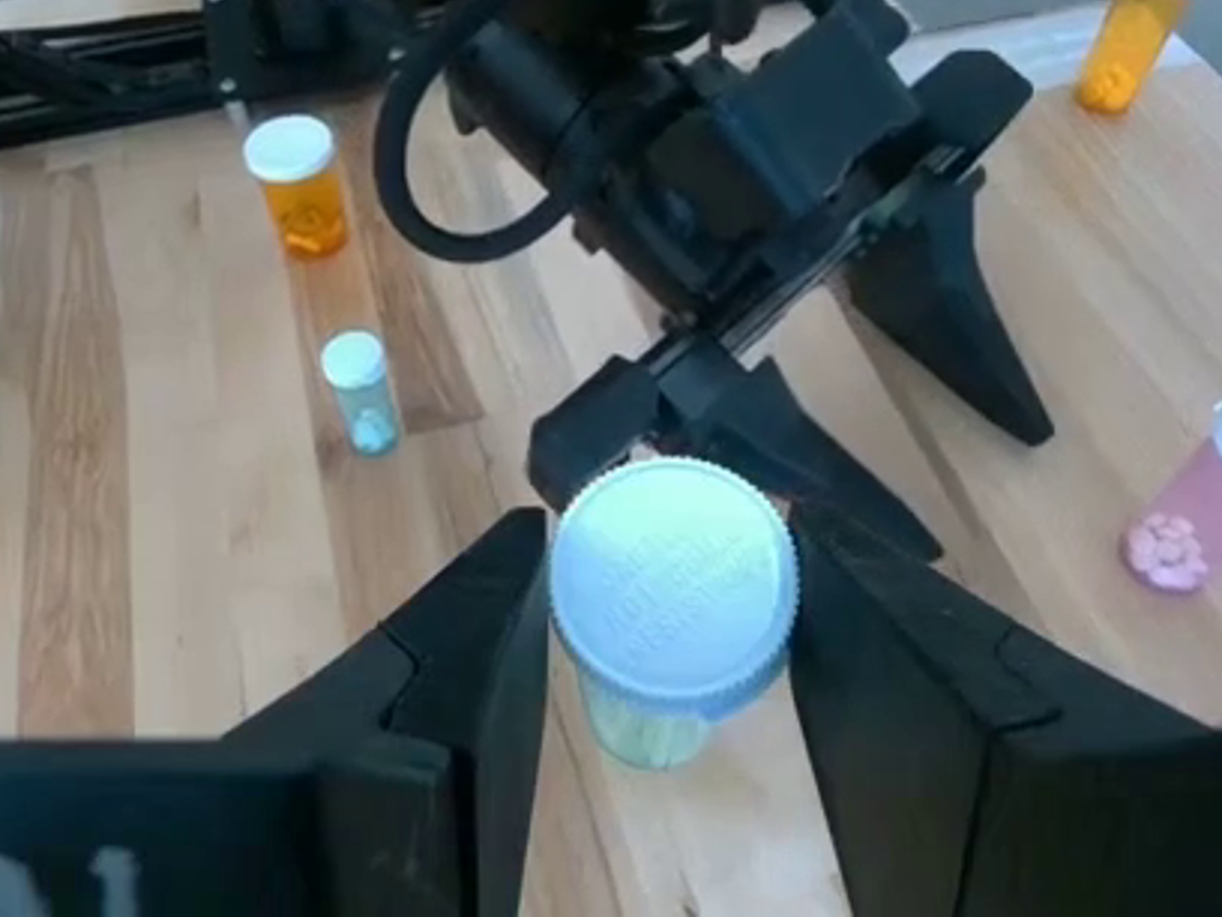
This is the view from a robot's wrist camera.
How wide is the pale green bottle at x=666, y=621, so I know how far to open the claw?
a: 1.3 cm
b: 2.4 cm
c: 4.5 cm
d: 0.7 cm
b
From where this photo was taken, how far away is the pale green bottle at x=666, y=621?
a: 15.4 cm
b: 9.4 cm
b
